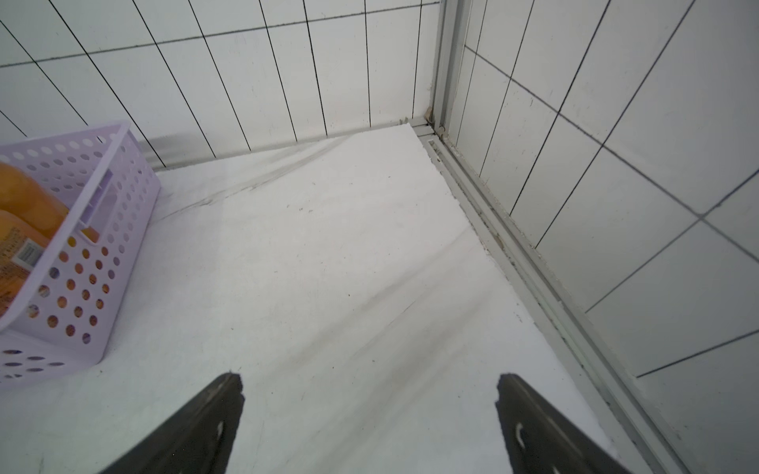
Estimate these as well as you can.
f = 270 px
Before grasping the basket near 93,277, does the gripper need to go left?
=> Yes
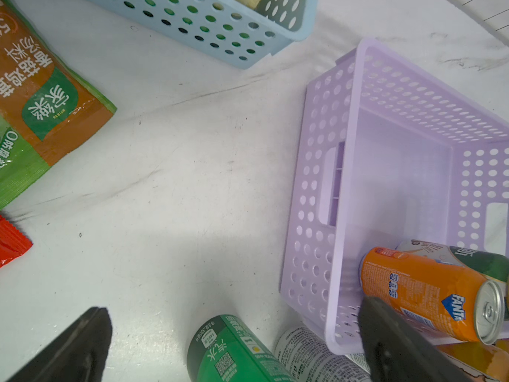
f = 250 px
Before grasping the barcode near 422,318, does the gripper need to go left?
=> No
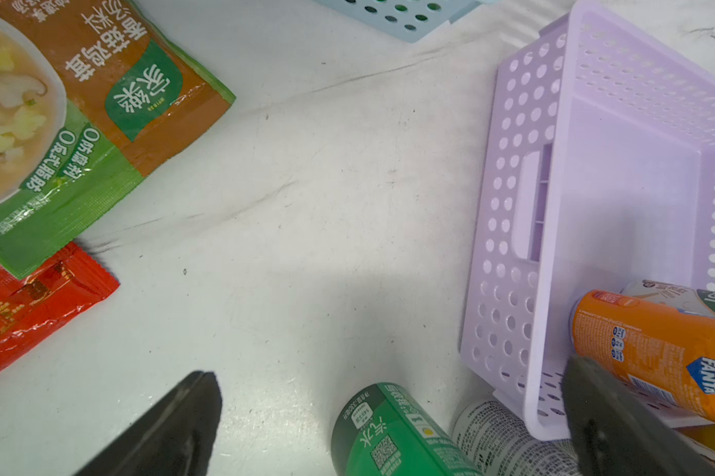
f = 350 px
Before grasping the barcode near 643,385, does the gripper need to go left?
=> No
